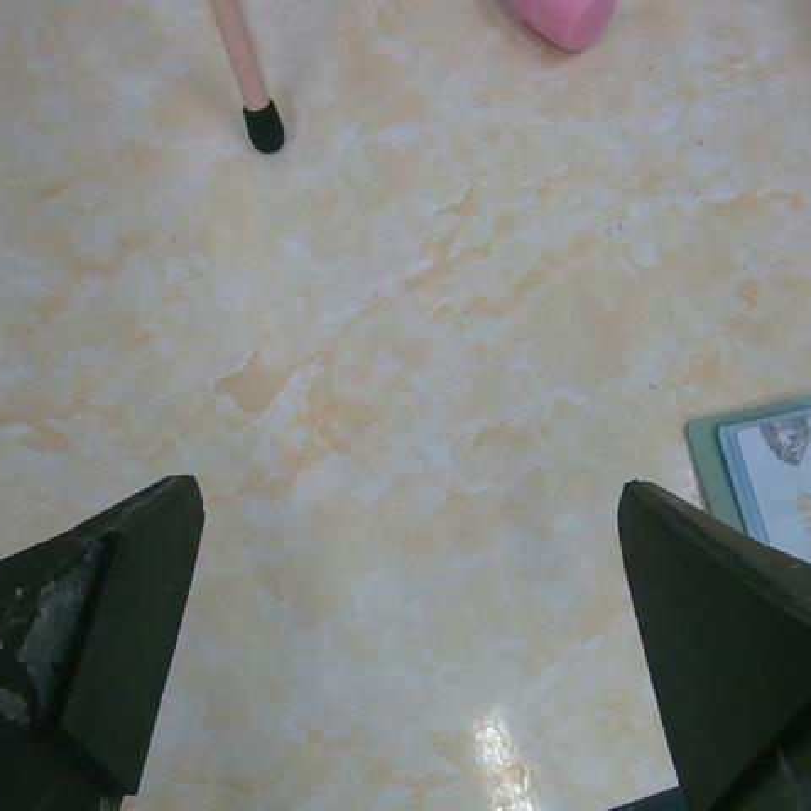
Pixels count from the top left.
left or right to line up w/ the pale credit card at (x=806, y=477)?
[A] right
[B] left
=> [A]
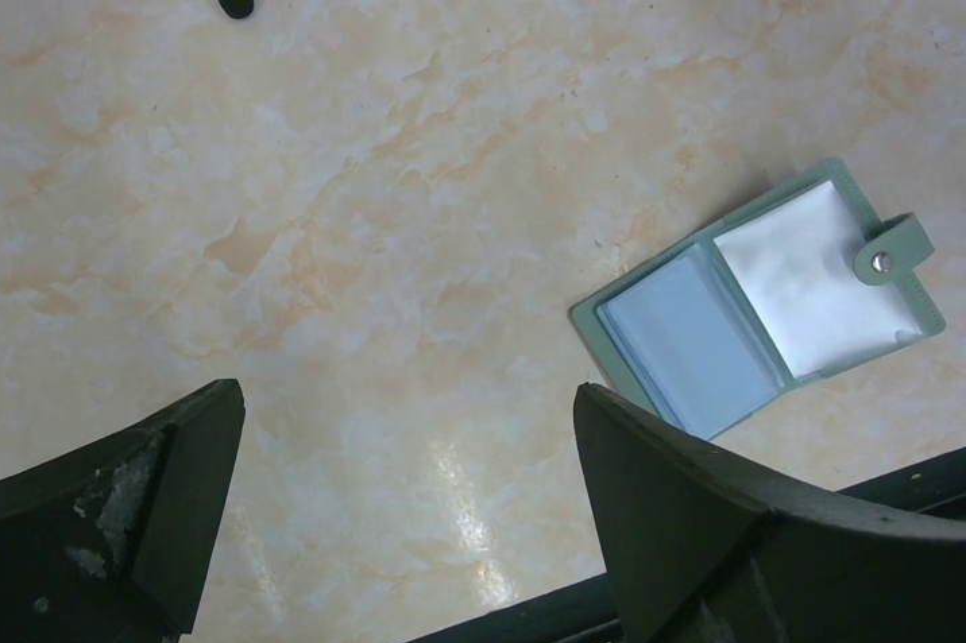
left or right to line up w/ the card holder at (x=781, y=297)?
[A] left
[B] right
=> [B]
